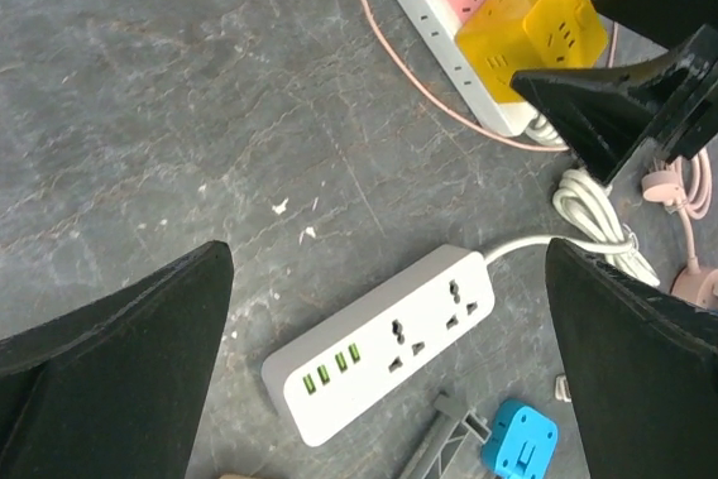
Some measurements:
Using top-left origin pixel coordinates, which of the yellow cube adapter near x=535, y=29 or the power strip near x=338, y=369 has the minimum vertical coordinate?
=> the yellow cube adapter
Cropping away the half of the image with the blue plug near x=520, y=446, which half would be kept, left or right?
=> left
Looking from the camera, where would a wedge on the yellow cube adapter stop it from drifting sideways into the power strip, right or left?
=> left
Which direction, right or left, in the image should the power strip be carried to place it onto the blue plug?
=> right
